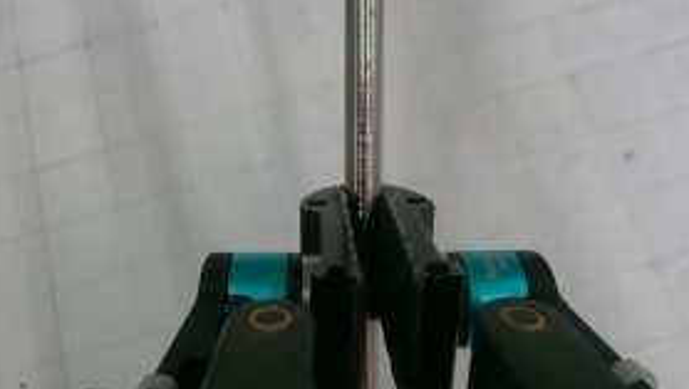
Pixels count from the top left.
<question>Estimate the camera's range to point column 623, row 43. Answer in centimetres.</question>
<answer>Approx. 16.7 centimetres.</answer>
<question>For point column 581, row 350 and point column 296, row 48, which is farther from the camera?</question>
<answer>Point column 296, row 48.</answer>
<question>From where the camera stands, is point column 439, row 343 or point column 583, row 127 closer?</question>
<answer>Point column 439, row 343.</answer>
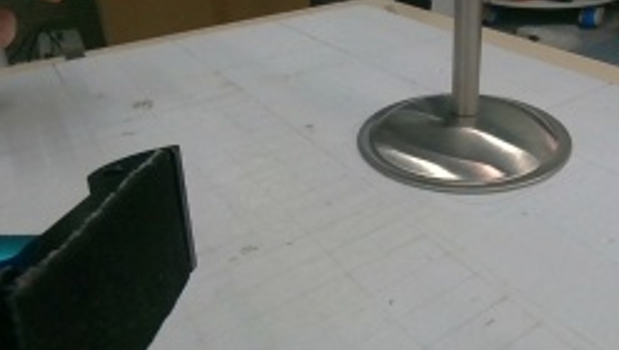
<question>Estimate the camera's range to point column 111, row 1. Answer in centimetres.</question>
<answer>Approx. 187.4 centimetres.</answer>
<question>For point column 378, row 211 and point column 240, row 51, which is farther from the camera?</question>
<answer>Point column 240, row 51.</answer>
<question>From where the camera stands, is point column 405, row 131 or point column 26, row 43 closer?</question>
<answer>Point column 405, row 131.</answer>
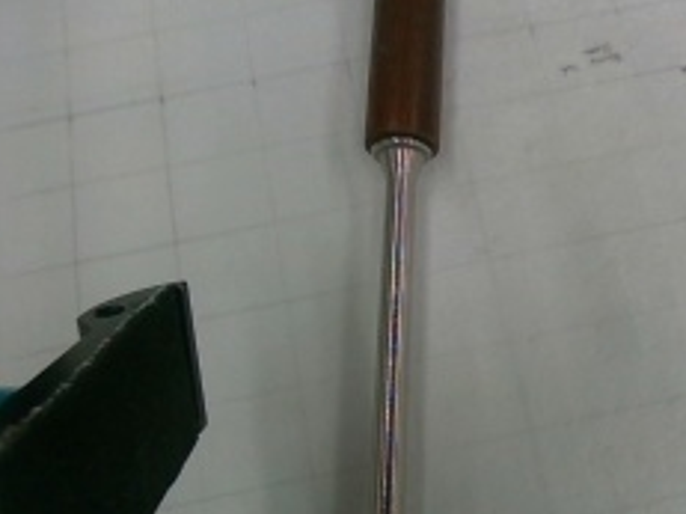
<question>Estimate the camera's range to point column 152, row 203. Answer in centimetres.</question>
<answer>Approx. 16.5 centimetres.</answer>
<question>For point column 63, row 126 and point column 432, row 459, which is farther from the camera?</question>
<answer>Point column 63, row 126.</answer>
<question>From where the camera stands, is point column 580, row 444 or point column 135, row 239 closer?</question>
<answer>Point column 580, row 444.</answer>
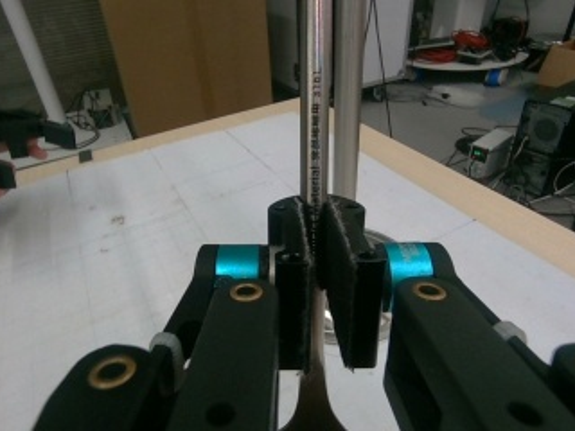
<question>Estimate the camera's range to point column 96, row 227. Answer in centimetres.</question>
<answer>Approx. 44.5 centimetres.</answer>
<question>For point column 63, row 105 and point column 290, row 108, which is farther from the camera?</question>
<answer>Point column 63, row 105.</answer>
<question>From where the camera stands, is point column 187, row 230 or point column 376, row 264 closer?</question>
<answer>Point column 376, row 264.</answer>
